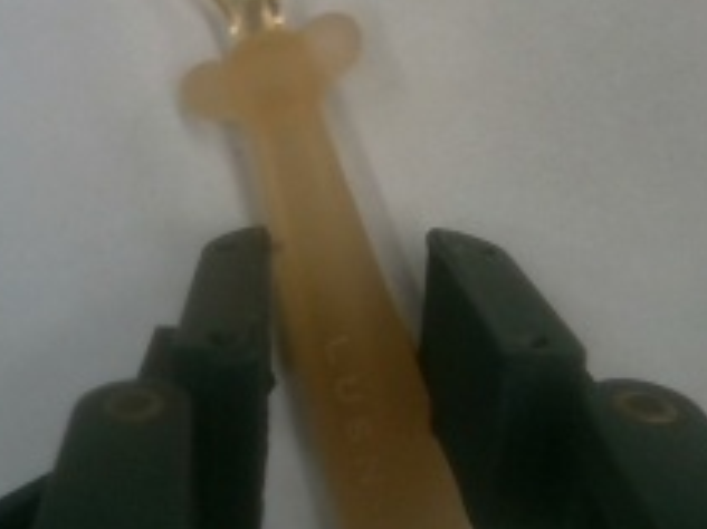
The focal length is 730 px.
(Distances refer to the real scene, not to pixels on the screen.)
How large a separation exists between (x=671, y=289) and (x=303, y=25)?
0.071m

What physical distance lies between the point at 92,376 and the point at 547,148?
0.259ft

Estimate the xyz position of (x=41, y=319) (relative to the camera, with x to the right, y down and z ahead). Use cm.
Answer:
(-4.8, 0.8, 10.8)

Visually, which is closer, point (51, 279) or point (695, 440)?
point (695, 440)

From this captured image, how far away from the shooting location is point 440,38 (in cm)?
11.5

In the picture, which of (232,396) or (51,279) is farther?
(51,279)

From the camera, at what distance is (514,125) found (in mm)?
116

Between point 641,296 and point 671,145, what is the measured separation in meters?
0.024

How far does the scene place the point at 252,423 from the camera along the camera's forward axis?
0.230 feet

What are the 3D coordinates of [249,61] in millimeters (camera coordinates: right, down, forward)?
(-15, -30, 106)

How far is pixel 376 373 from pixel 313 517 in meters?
0.035

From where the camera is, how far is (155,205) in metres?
0.110

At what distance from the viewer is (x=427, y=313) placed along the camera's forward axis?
9.2 centimetres

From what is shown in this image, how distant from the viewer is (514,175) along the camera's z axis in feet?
0.382

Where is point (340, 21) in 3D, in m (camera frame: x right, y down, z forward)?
(-0.002, -0.038, 0.113)

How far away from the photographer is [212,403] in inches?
2.73

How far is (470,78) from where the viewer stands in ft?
0.379

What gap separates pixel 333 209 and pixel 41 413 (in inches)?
2.14

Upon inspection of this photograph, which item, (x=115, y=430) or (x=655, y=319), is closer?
(x=115, y=430)

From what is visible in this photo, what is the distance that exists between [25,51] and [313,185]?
4.9 centimetres

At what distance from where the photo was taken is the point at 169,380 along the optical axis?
0.229 ft
